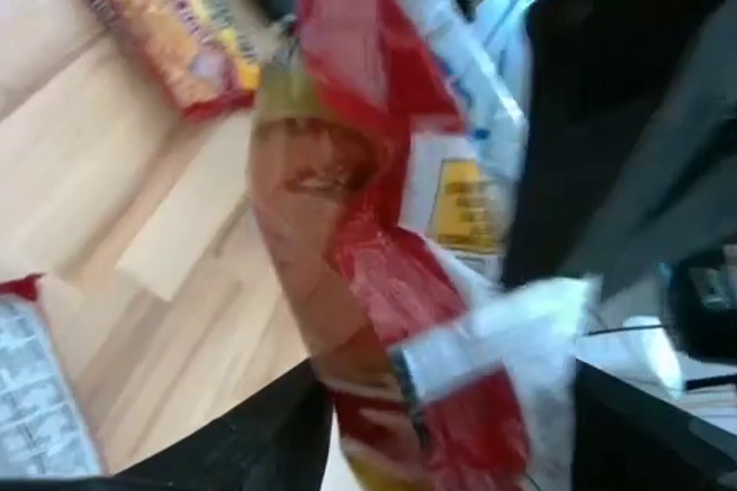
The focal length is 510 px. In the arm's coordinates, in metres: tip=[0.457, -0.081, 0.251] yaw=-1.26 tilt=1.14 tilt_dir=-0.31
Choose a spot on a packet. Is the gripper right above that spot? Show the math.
Packet: pixel (370, 266)
Where the gripper would land: (43, 460)
Gap right in the picture ≈ -0.037 m (as if seen from straight overhead; perspective puts the point's pixel right of the landing spot)
Gap up in the picture ≈ 0.007 m
Picture right, in the arm's axes = (cos(yaw), sin(yaw)) = (cos(-1.26), sin(-1.26)) = (0.306, -0.952)
Picture up, in the arm's axes = (-sin(yaw), cos(yaw)) = (0.952, 0.306)
Move = gap right * picture right + gap up * picture up = -0.037 * (0.306, -0.952) + 0.007 * (0.952, 0.306) = (-0.005, 0.037) m
Goal = tip + move = (0.457, -0.081) + (-0.005, 0.037) = (0.452, -0.044) m
Length of the move = sqrt((-0.005)^2 + 0.037^2) = 0.037 m
Lined up (within 0.02 m)? 0.037 >= 0.02, so no
